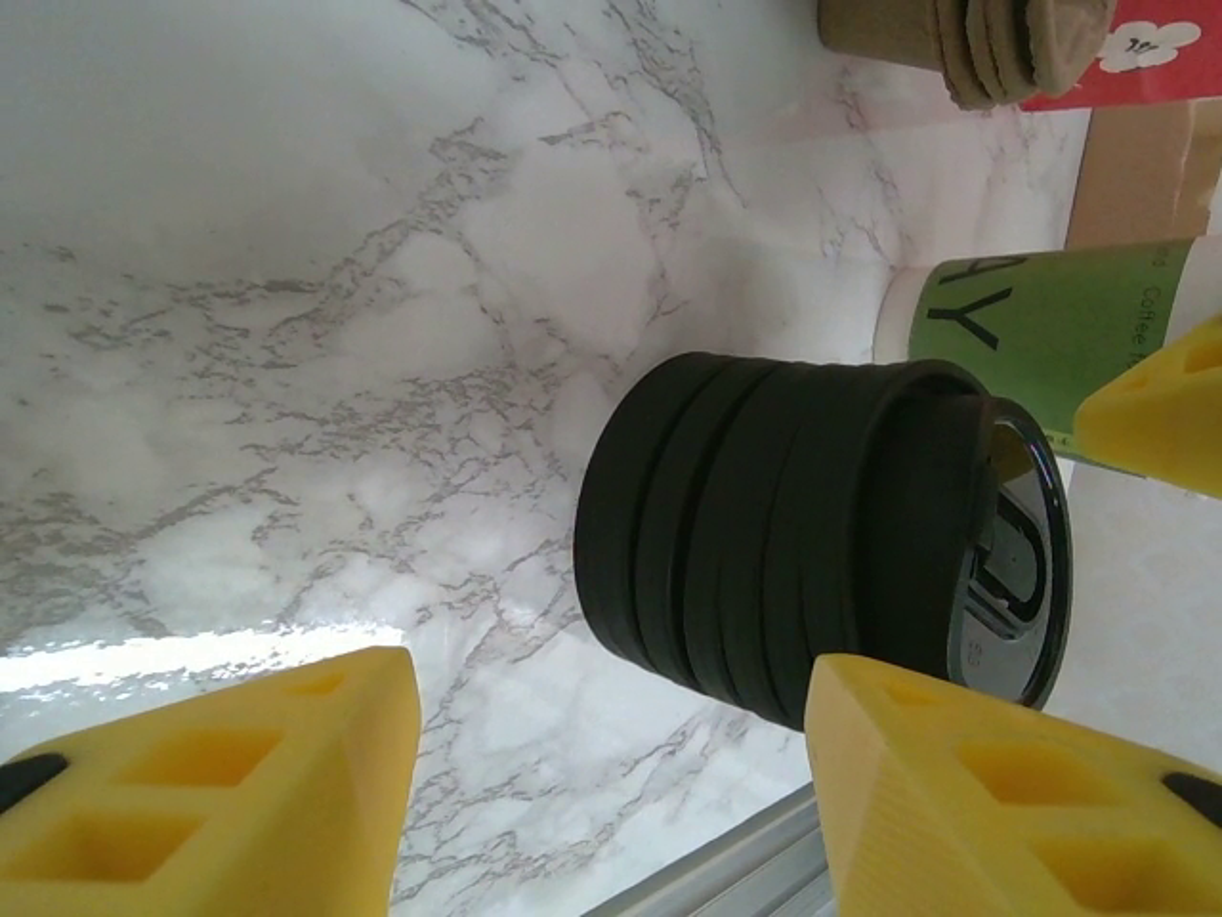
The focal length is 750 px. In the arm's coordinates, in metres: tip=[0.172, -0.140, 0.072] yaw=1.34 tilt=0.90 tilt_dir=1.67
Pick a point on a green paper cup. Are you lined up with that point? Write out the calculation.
Green paper cup: at (1039, 327)
Going straight down, the gripper lands at: (345, 558)
Offset right in the picture ≈ 0.220 m
Offset up in the picture ≈ 0.031 m
Picture right, in the arm's axes = (cos(yaw), sin(yaw)) = (cos(1.34), sin(1.34)) = (0.229, 0.973)
Picture up, in the arm's axes = (-sin(yaw), cos(yaw)) = (-0.973, 0.229)
Move = offset right × picture right + offset up × picture up = 0.220 × (0.229, 0.973) + 0.031 × (-0.973, 0.229) = (0.020, 0.221) m
Target = tip + move = (0.172, -0.140) + (0.020, 0.221) = (0.192, 0.081) m
Distance to move = √(0.020² + 0.221²) = 0.222 m
Lined up (within 0.02 m)? 0.222 ≥ 0.02, so no
